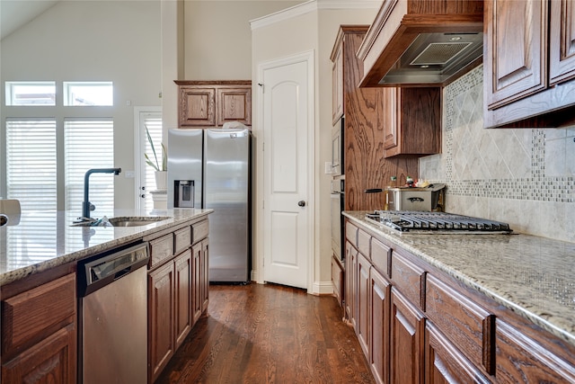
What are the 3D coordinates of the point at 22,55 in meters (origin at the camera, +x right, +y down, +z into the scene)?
(-4.59, -2.37, 5.56)

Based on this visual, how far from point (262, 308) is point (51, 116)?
17.1 ft

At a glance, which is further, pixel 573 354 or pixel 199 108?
pixel 199 108

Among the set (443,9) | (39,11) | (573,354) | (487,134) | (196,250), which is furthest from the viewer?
(39,11)

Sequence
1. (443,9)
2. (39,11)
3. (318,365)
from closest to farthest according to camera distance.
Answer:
(443,9) → (318,365) → (39,11)

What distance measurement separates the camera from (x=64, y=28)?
551cm

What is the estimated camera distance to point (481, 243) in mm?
1138

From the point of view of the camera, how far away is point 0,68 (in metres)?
5.59

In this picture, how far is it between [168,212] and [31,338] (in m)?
1.60

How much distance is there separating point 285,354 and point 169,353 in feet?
2.41

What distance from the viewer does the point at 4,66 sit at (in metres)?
5.61

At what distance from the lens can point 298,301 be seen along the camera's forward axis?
3113 mm

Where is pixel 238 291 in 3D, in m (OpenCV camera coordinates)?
(-0.52, 1.07, 3.44)

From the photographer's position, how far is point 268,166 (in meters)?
3.70

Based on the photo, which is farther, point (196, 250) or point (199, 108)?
point (199, 108)

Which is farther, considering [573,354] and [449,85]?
[449,85]

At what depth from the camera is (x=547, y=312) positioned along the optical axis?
1.71 ft

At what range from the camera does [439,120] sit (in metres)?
2.22

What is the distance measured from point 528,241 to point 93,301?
1567 mm

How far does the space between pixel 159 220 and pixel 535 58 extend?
74.8 inches

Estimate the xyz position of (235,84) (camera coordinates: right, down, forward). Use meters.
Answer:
(-0.68, -1.42, 4.23)

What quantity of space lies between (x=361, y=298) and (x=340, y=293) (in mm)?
867

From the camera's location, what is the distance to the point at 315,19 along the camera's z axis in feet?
11.0
